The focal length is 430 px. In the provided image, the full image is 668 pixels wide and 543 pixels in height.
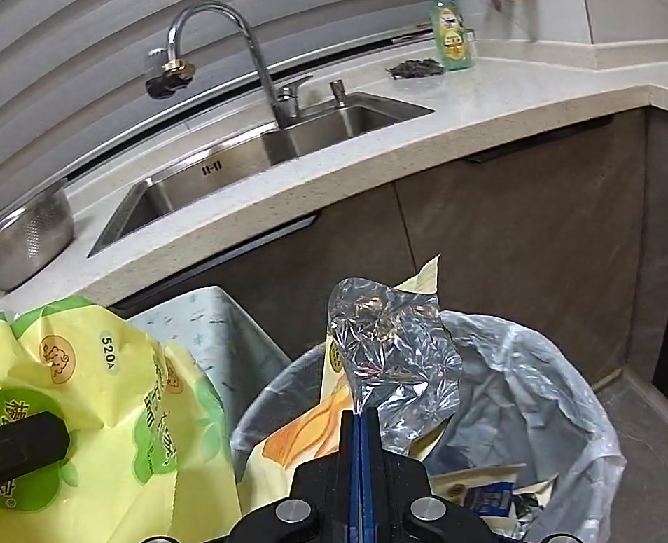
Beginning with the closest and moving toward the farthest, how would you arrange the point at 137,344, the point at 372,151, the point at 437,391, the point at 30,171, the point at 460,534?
the point at 460,534 < the point at 437,391 < the point at 137,344 < the point at 372,151 < the point at 30,171

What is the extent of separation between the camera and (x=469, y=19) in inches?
39.49

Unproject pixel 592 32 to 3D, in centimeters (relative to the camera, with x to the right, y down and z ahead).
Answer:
(48.2, -47.9, 63.7)

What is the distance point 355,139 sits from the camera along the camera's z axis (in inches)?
23.68

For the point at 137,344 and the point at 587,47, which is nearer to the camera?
the point at 137,344

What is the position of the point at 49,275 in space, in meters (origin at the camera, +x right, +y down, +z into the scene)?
(-0.476, -0.006, 0.615)

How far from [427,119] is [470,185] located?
0.115m

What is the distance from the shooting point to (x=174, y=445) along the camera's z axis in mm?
130

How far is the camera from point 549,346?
0.265 metres

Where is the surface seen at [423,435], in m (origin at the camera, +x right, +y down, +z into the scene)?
(0.029, 0.053, 0.131)

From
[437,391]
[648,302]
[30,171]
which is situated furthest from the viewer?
[30,171]

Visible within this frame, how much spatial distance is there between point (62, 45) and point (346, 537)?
118.6cm

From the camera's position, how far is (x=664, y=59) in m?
0.675

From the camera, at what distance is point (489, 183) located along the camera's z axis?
591mm

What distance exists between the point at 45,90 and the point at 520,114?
3.497 feet

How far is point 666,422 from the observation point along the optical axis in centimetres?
80.2

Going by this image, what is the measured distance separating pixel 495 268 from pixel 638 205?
357 mm

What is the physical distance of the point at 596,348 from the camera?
849mm

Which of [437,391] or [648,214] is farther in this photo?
[648,214]

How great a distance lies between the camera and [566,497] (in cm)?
22.2

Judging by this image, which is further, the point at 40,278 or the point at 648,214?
the point at 648,214

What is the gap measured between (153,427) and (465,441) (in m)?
0.335

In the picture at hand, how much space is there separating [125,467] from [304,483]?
0.079 m
